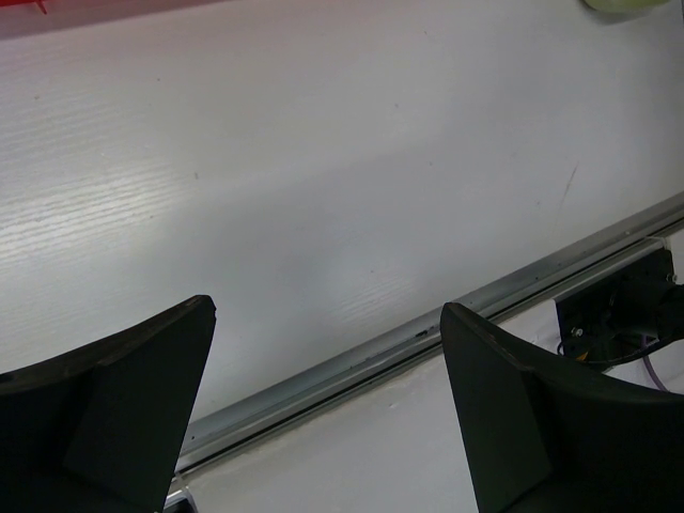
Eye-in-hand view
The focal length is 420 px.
Depth difference? the surface at <679, 320> vs. the surface at <176, 191>. Measure in centimeters. Roughly is fine. Return JSON.
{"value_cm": 10}

Quick one: depth of the surface at <126, 258> in centimeters? Roughly is fine. Return JSON.
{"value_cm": 31}

Quick one: depth of the surface at <192, 157> in centimeters? Roughly is fine. Return JSON.
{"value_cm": 32}

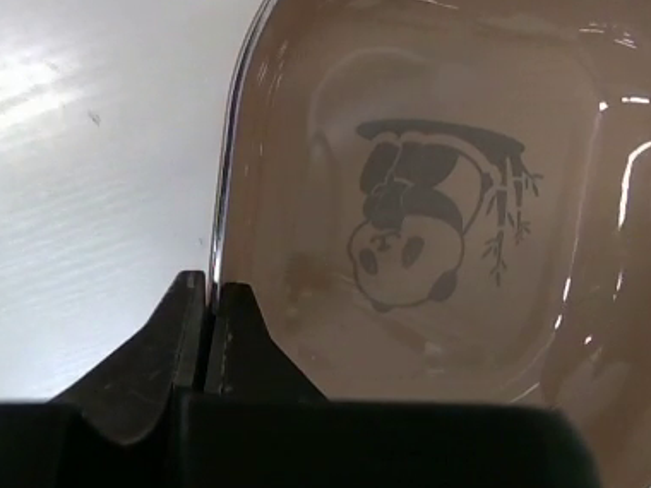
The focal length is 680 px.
Quick one: depth of the surface at <567, 208> in centimeters? Roughly is fine. Return JSON.
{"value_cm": 20}

Quick one: depth of the surface at <612, 406> in centimeters? Roughly is fine. Return JSON.
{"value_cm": 20}

